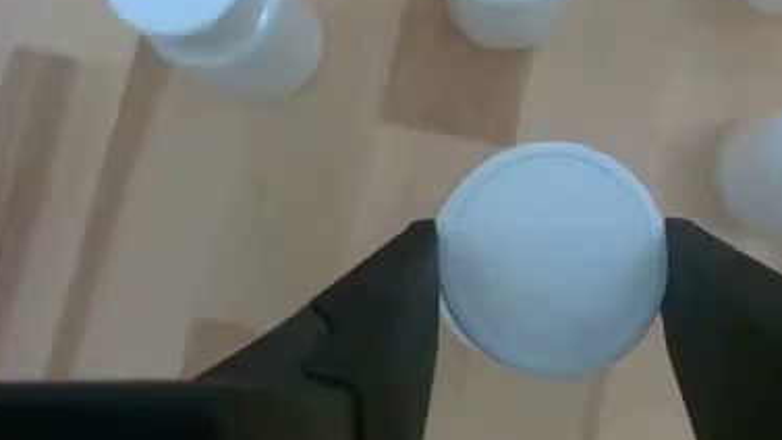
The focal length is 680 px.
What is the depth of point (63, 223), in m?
0.221
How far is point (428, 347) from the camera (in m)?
0.090
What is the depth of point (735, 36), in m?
0.227
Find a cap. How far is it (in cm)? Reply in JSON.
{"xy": [550, 221], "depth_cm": 10.3}
